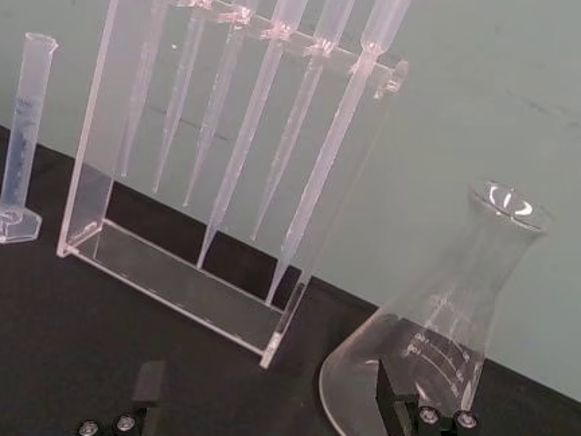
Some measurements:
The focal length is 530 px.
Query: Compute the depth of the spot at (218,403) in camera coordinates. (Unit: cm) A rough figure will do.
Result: The distance between the lens and the spot at (218,403) is 29 centimeters.
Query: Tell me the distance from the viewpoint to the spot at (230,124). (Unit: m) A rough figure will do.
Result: The estimated depth of the spot at (230,124) from the camera is 0.67 meters.
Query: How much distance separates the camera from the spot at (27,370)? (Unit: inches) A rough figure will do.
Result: From the lens, the spot at (27,370) is about 10 inches away.
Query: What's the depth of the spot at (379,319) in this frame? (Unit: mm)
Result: The distance from the camera to the spot at (379,319) is 304 millimeters.
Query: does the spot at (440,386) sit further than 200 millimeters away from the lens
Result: Yes
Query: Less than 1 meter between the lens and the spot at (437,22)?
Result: Yes
